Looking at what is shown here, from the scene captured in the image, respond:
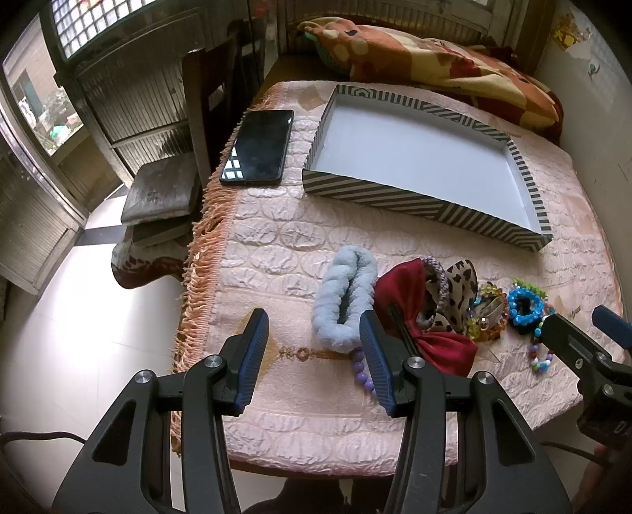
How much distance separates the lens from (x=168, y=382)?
69mm

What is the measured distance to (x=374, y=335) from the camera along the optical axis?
9.7 cm

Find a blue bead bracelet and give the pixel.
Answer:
(525, 306)

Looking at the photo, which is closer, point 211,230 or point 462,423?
point 462,423

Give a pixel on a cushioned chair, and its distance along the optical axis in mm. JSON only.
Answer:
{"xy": [166, 197], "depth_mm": 603}

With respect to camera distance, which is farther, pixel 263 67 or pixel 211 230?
pixel 263 67

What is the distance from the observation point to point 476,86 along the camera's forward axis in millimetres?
308

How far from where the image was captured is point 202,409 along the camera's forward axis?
5.5cm

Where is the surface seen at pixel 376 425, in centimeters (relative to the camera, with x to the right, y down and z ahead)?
(5.2, 13.5, 15.9)

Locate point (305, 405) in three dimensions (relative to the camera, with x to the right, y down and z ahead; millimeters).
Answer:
(-6, 116, 167)

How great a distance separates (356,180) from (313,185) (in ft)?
0.151

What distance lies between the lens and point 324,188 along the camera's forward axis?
239 mm

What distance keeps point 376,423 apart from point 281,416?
7.7 centimetres

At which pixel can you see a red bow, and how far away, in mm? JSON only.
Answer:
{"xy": [406, 292], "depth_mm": 172}

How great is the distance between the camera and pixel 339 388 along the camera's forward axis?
0.570 ft

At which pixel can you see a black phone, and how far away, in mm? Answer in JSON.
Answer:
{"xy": [259, 146], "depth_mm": 284}

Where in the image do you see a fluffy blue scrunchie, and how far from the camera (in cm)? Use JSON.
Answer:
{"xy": [347, 292], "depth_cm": 17.5}

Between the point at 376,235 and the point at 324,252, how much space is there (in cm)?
5.6

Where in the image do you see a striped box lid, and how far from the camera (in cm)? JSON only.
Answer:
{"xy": [371, 197], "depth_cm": 23.4}

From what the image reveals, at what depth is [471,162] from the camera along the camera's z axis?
0.288m

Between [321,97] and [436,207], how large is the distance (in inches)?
10.76

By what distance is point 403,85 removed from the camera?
33.8 centimetres

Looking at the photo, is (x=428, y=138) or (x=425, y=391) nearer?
(x=425, y=391)
